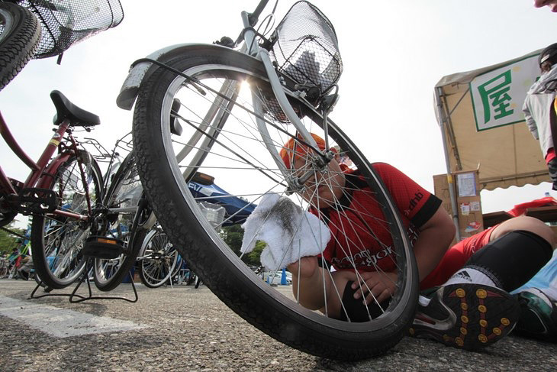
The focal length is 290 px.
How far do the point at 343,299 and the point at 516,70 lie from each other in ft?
15.6

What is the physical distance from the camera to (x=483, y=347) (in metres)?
0.80

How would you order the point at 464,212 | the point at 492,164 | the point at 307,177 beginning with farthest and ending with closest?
the point at 492,164 > the point at 464,212 > the point at 307,177

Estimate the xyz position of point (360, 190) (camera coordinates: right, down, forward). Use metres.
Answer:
(0.35, 0.02, 1.25)

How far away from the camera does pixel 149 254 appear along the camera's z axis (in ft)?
14.1

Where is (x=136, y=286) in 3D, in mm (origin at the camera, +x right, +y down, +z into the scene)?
(-2277, 1621, 4707)

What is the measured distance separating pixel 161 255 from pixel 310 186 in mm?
4085

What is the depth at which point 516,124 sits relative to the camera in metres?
4.57

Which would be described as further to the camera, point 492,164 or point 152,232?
point 492,164

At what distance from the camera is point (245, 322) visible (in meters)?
1.28

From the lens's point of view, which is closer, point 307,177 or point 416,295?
point 416,295

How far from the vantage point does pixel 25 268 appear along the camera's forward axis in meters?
7.66

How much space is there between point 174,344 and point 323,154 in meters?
0.77

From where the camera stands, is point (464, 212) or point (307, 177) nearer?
point (307, 177)

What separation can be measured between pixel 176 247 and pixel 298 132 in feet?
2.39

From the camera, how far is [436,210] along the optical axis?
3.85ft

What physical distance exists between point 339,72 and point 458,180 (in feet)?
9.36

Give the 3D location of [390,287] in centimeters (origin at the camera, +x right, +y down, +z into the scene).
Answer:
(40, 36, 104)

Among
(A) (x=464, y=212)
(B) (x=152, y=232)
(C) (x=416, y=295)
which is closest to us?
(C) (x=416, y=295)

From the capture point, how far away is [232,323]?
1.23m

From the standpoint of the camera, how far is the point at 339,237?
1262 millimetres

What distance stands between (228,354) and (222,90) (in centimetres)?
85

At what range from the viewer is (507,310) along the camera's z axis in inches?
30.3
